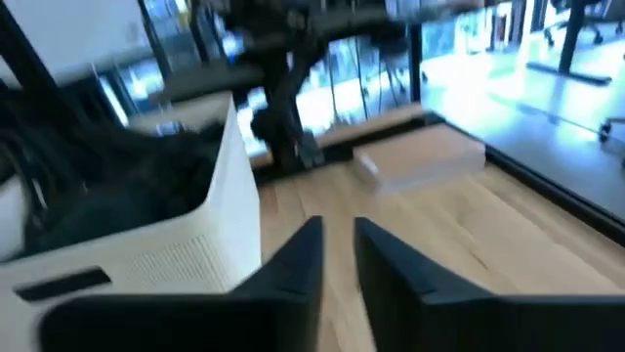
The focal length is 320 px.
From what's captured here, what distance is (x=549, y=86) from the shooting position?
2.688m

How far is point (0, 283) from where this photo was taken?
0.261 m

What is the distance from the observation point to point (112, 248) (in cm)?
26.4

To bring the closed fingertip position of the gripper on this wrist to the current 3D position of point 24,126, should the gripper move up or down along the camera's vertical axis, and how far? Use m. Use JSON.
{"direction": "up", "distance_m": 0.095}

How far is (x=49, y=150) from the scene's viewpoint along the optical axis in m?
0.472

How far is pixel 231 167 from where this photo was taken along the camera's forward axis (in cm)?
39.8

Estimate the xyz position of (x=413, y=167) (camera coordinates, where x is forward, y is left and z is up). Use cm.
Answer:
(58.7, -19.0, 1.7)

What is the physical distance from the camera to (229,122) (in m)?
0.416

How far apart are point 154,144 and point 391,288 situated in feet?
1.749

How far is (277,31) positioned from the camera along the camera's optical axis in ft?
1.502

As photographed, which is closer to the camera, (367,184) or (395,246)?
(395,246)

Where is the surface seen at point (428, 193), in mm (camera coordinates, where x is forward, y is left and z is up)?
(563, -208, -29)

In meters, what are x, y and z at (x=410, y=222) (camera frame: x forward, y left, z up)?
(0.511, -0.160, -0.074)

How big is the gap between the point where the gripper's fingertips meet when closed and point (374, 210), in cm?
45.7

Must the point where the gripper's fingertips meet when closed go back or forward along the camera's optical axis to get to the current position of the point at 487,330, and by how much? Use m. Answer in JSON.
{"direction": "back", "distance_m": 0.070}

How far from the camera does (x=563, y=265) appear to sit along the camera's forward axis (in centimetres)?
39.1

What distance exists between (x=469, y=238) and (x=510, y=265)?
65 mm

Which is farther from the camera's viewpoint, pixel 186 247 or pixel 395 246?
pixel 186 247

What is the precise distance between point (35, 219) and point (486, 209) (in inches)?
25.83

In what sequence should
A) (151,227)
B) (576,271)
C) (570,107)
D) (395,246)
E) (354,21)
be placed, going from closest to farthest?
(395,246), (151,227), (576,271), (354,21), (570,107)

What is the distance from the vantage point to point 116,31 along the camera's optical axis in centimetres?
272.5

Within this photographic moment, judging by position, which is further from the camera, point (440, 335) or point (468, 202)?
point (468, 202)

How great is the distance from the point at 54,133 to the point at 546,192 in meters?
0.790

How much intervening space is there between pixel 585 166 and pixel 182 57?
2.757 meters

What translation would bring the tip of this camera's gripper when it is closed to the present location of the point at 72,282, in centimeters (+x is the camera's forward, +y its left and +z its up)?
(16.7, 22.2, -7.4)

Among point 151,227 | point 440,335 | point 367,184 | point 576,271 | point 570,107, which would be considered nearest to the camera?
point 440,335

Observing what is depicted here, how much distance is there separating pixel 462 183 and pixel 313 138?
0.355 meters
